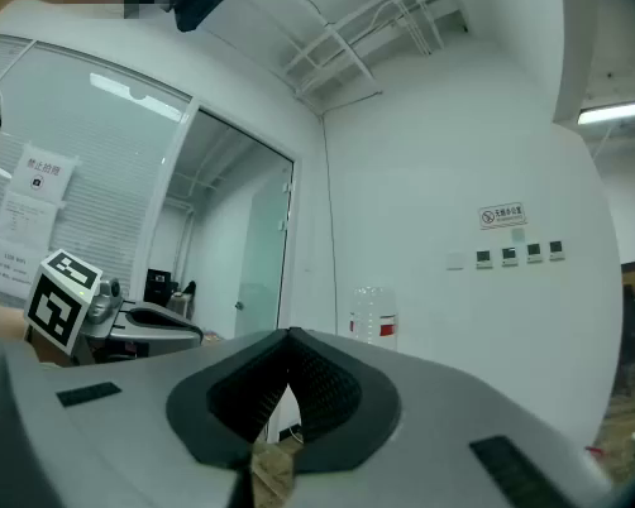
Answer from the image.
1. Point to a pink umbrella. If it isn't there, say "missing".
missing
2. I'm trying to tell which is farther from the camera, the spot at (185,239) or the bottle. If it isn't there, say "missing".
The spot at (185,239) is the farther one.
